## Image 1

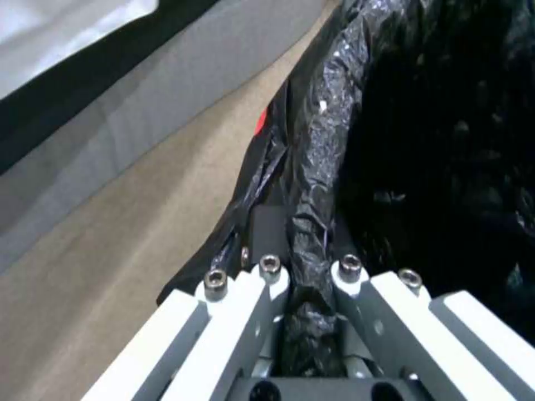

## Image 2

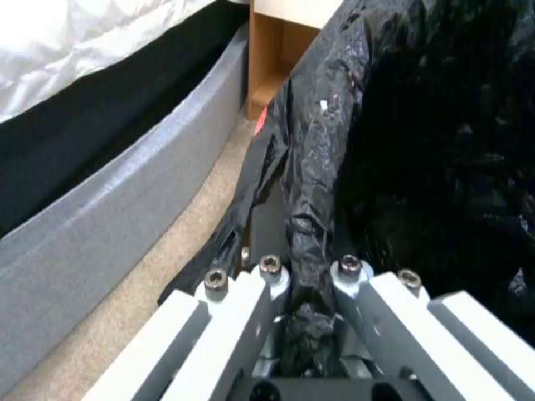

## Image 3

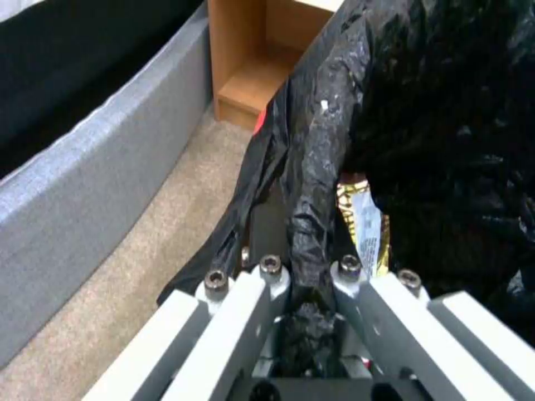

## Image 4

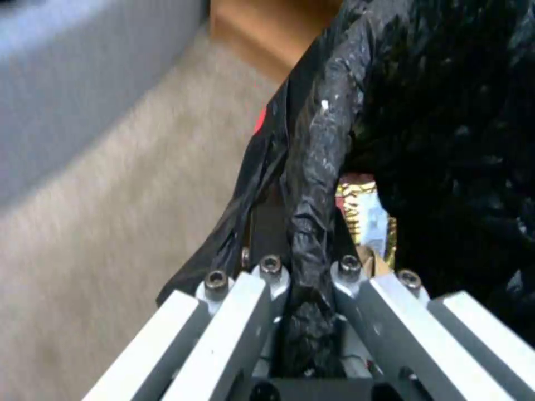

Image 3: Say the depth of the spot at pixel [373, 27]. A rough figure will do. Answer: About 132mm
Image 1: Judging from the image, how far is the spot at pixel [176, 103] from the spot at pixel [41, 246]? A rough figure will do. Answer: About 303mm
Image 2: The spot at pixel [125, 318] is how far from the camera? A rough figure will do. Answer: About 527mm
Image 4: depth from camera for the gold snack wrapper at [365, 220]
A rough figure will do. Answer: About 237mm
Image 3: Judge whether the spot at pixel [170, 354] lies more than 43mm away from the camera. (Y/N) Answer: Y
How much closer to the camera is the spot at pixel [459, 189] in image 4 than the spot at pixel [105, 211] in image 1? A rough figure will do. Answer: 279mm
